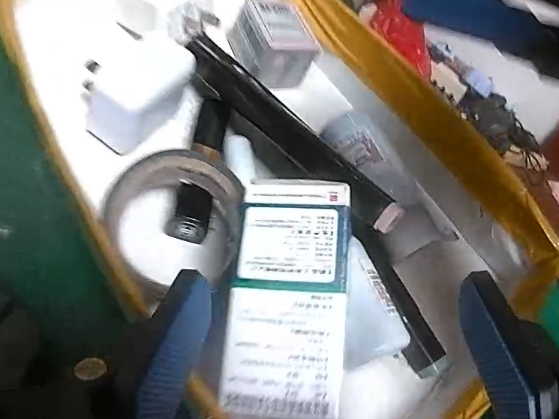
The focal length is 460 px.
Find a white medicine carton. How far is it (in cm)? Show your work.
Pixel: (291, 306)
Edges: (228, 295), (347, 305)
Apparent span = √((347 - 228)² + (305 - 295)²) = 119 px
True span ≈ 3.2 cm
Depth = focal length × true span / apparent span = 460 × 3.2 / 119 = 12.4 cm
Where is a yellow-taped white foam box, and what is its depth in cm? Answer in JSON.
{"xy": [400, 88], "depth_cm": 23.9}
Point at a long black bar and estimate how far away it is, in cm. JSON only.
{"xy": [295, 134], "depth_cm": 18.3}
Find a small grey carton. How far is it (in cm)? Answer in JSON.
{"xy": [272, 36], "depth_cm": 22.3}
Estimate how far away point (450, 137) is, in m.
0.23
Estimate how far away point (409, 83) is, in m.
0.24
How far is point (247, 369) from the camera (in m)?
0.11
